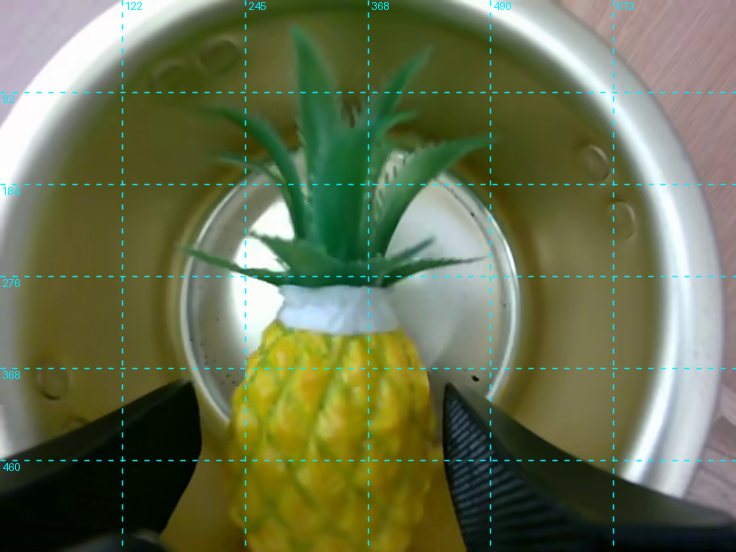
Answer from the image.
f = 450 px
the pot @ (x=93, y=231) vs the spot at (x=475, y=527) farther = pot @ (x=93, y=231)
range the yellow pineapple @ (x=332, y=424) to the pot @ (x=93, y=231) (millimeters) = 81
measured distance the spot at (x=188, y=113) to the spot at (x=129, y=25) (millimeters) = 26
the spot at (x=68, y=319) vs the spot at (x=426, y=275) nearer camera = spot at (x=68, y=319)
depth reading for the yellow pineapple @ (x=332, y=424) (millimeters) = 101
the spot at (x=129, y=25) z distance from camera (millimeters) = 98
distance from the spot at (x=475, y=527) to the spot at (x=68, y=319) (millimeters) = 108
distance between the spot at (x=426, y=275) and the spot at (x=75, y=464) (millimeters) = 116
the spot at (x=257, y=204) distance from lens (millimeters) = 158
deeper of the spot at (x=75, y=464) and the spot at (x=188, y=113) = spot at (x=188, y=113)
